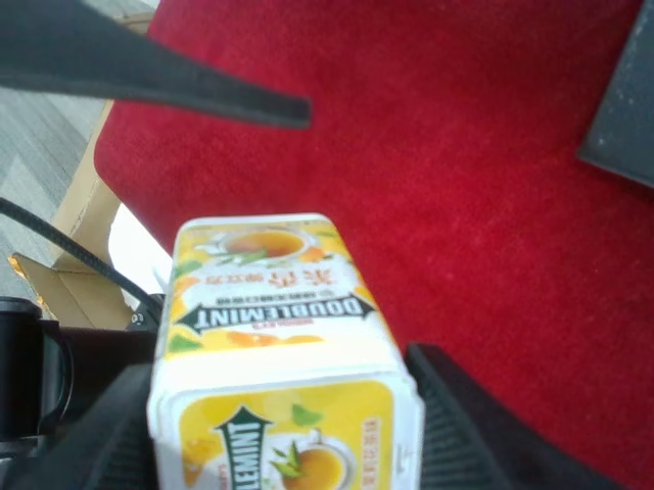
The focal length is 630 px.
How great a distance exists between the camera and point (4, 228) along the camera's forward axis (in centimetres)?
220.9

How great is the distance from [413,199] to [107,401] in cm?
34.8

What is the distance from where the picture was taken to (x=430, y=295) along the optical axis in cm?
41.8

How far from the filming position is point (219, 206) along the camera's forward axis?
1.800 ft

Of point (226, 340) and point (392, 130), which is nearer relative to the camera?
point (226, 340)

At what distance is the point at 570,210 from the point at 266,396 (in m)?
0.311

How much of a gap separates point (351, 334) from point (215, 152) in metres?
0.474

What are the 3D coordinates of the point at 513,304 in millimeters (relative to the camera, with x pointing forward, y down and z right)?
(383, 28, 110)

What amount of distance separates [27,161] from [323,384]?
241.7cm

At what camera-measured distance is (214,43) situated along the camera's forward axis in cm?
56.7

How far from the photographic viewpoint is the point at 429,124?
42.7 centimetres

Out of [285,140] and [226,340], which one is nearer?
[226,340]

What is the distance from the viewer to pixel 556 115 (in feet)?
1.229

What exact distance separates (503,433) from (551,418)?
303 millimetres

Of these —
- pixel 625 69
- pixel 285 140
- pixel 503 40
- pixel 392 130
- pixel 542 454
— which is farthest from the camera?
pixel 285 140

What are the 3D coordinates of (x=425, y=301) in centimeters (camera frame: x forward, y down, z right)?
(41.9, 2.9, 6.2)

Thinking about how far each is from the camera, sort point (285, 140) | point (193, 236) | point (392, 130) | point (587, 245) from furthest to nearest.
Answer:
point (285, 140), point (392, 130), point (587, 245), point (193, 236)

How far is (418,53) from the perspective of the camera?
43.6 cm

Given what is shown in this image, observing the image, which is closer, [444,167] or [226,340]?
[226,340]

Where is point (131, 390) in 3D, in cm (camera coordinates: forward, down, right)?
(10.4, 2.2, -3.3)

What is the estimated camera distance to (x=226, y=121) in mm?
549

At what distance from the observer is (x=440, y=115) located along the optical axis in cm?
42.2

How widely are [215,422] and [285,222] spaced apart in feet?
0.223
